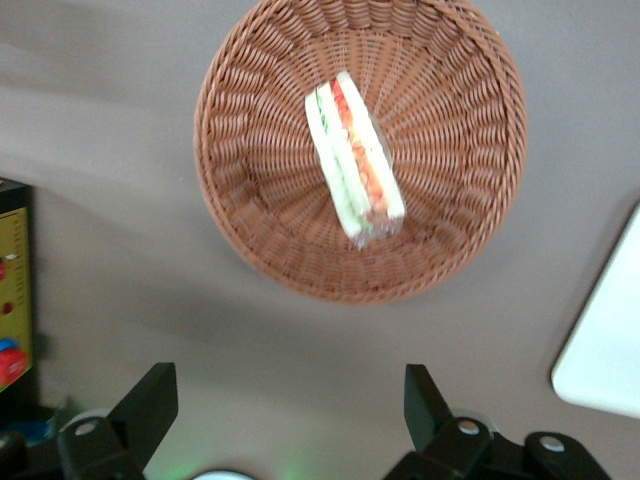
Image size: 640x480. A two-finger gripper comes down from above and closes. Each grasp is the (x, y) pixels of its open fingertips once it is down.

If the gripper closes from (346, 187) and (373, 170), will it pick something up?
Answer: No

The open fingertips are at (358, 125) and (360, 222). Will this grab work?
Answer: No

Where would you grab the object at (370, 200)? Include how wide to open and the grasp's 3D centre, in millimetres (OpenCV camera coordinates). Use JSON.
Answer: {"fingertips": [[315, 194], [406, 156]], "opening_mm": 77, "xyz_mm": [29, -55, 308]}

